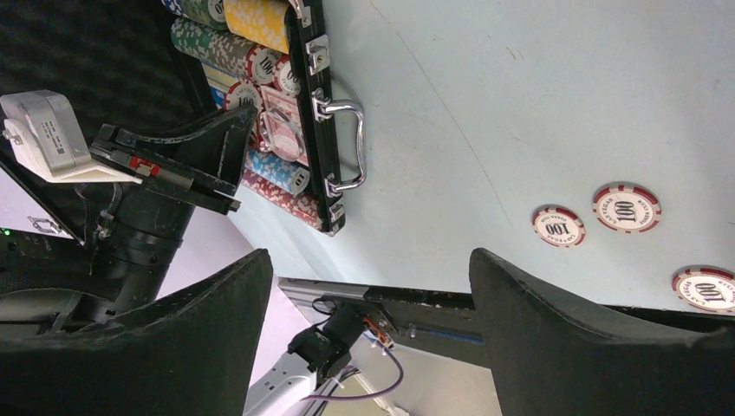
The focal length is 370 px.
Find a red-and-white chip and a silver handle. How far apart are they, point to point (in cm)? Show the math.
Red-and-white chip: pixel (557, 223), depth ~ 29.7 cm
Silver handle: pixel (328, 107), depth ~ 33.9 cm
Offset across the image ~ 21.5 cm
Depth offset = 33.9 - 29.7 = 4.2 cm
Total distance = sqrt(offset across the image**2 + depth offset**2) = sqrt(21.5**2 + 4.2**2) = 21.9 cm
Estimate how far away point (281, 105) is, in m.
0.388
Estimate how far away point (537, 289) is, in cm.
9.5
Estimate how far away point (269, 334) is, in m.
0.916
